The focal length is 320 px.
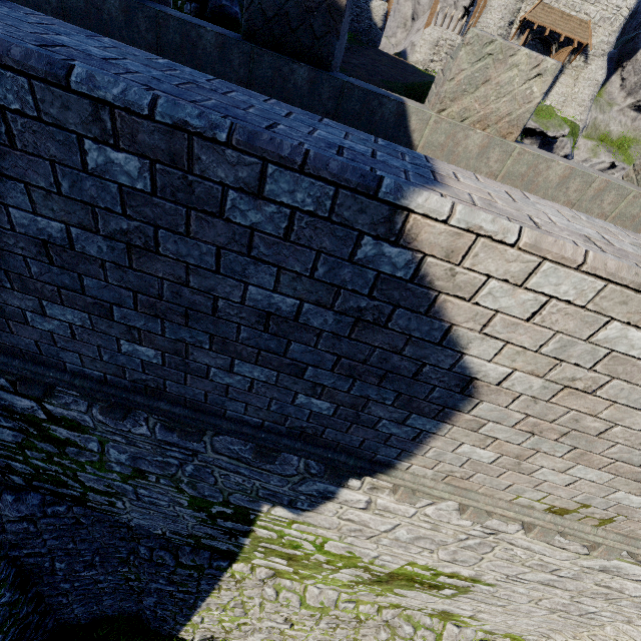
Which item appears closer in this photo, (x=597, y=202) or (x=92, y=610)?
(x=597, y=202)

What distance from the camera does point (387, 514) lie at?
5164mm

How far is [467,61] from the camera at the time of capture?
14.5 feet

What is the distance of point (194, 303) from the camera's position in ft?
7.26

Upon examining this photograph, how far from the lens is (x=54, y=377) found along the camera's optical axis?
296 cm

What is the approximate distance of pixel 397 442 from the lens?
2.92m

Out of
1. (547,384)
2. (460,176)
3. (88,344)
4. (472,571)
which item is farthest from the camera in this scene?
(472,571)

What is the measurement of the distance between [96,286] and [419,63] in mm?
38111

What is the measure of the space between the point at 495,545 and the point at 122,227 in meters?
6.82

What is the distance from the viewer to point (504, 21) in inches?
1004

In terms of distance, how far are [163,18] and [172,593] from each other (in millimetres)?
13318

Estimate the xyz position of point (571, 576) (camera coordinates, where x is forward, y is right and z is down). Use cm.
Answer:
(568, 445, 454)

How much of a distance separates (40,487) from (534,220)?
9799mm

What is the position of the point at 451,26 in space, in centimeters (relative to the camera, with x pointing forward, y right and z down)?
(5000, 2039, -4586)

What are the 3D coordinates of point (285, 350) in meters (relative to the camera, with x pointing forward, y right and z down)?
(2.37, -0.26, 0.22)

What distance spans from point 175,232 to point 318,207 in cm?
87

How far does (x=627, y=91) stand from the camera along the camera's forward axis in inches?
1231

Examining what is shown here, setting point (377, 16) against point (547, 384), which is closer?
point (547, 384)

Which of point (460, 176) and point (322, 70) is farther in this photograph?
point (322, 70)

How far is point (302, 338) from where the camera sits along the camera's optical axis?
7.43 feet

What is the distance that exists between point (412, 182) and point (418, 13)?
262ft

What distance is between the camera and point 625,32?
40.8 meters

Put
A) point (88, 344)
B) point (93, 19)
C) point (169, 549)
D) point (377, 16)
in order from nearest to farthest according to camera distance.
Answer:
1. point (88, 344)
2. point (93, 19)
3. point (169, 549)
4. point (377, 16)
